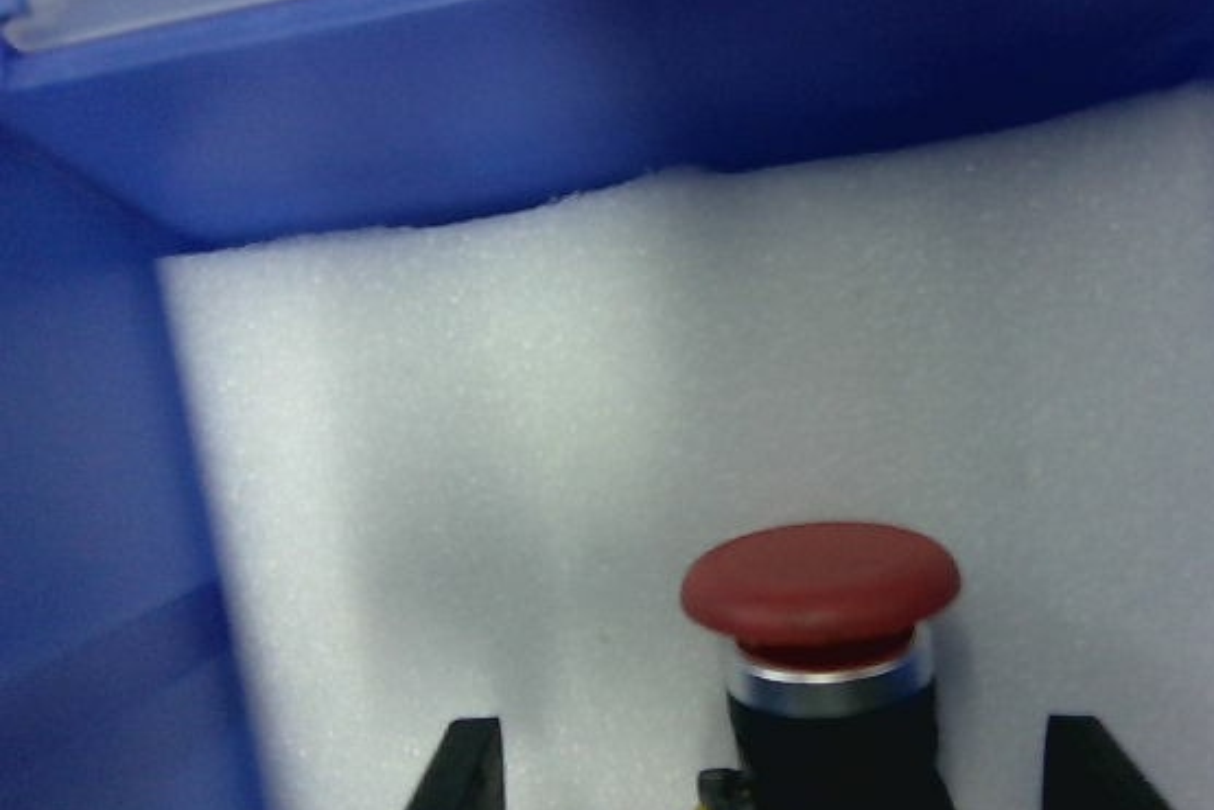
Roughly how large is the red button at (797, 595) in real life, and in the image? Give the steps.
Real size ~ 3.6 cm
Edge pixels: (683, 595), (954, 595)
Size in the image = 954 - 683 = 271 px
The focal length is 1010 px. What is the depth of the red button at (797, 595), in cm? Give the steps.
Distance = focal length * real size / size in the image = 1010 * 3.6 / 271 = 13.4 cm
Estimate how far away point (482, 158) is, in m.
0.15
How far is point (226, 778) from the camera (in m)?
0.16
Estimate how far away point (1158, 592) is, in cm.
15.9
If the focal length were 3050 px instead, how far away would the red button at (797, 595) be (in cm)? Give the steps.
Distance = focal length * real size / size in the image = 3050 * 3.6 / 271 = 40.5 cm
